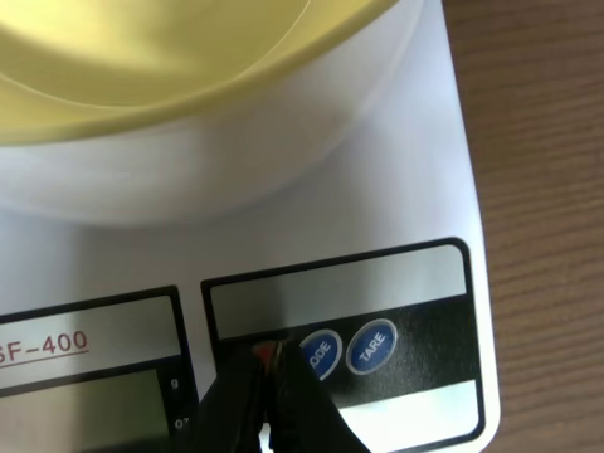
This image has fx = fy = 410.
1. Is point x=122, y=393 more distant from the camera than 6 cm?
yes
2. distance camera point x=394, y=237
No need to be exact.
about 10 cm
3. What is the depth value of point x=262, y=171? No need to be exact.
about 10 cm
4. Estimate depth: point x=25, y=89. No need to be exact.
about 9 cm
